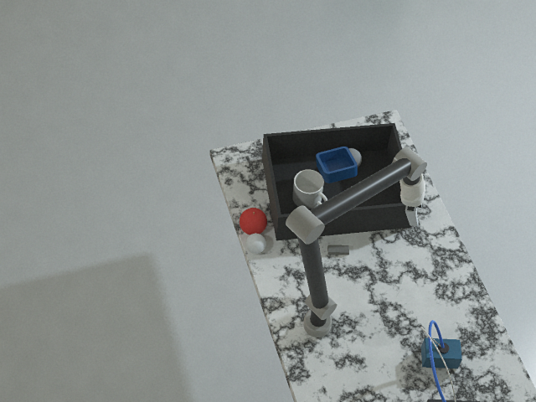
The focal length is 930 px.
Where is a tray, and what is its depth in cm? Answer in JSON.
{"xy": [337, 164], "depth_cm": 276.4}
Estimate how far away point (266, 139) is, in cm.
275.8
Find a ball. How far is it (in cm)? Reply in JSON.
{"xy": [255, 243], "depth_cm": 262.7}
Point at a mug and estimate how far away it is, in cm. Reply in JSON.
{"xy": [308, 189], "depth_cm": 279.9}
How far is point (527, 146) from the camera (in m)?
3.855
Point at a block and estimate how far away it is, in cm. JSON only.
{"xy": [338, 249], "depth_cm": 267.3}
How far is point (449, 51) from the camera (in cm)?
415.0
